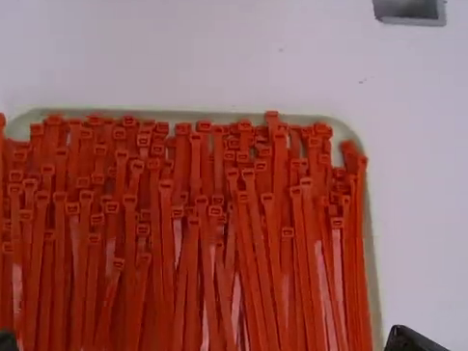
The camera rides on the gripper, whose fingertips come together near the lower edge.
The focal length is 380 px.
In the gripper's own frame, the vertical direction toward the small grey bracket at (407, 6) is up.
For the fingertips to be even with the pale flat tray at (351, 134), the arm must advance 21 cm.
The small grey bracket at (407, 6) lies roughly 38 cm from the fingertips.
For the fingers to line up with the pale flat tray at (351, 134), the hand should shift 11 cm to the right.
